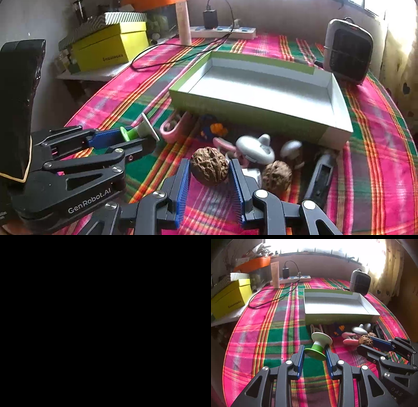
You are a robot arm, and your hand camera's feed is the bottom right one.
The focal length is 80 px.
For this image, determine the depth of the tray at pixel (340, 316).
Roughly 18 centimeters.
Tell me the distance from the viewpoint to the cloth at pixel (262, 342).
Close to 15 centimeters.
what is distance of pixel (272, 286) to the camera
Looks like 38 centimeters.
i need the depth for pixel (331, 284)
The camera is 43 centimeters from pixel (331, 284).
Pixel (323, 280) to the tray at pixel (340, 316), how far?
Straight line: 43 centimeters.
I want to know how far the cloth at pixel (262, 342) is from pixel (327, 392).
My estimate is 17 centimeters.
I want to know how far pixel (315, 364) is from the camera.
Roughly 13 centimeters from the viewpoint.
